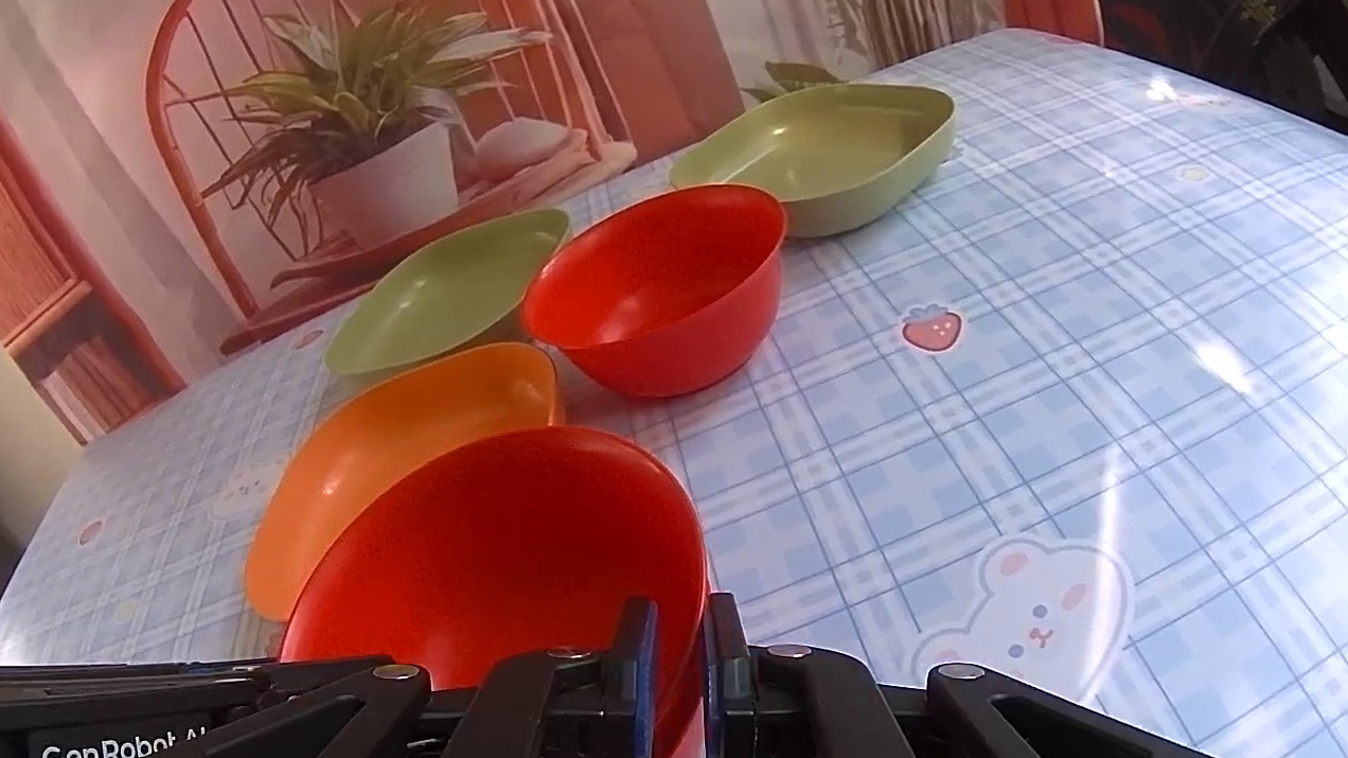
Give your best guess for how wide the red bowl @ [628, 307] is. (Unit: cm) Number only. 10.2
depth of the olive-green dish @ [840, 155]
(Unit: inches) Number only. 17.3
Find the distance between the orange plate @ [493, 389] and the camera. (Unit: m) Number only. 0.352
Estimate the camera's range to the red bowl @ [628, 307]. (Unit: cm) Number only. 36.7
